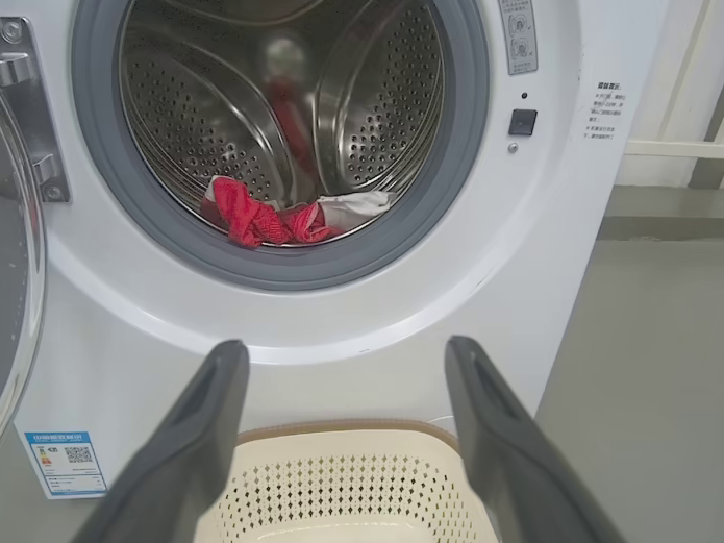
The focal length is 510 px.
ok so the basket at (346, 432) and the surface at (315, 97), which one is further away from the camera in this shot surface at (315, 97)
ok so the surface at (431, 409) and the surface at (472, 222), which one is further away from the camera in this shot surface at (431, 409)
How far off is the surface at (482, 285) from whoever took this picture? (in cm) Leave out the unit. 51.8
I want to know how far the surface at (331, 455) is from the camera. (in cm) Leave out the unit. 58.6
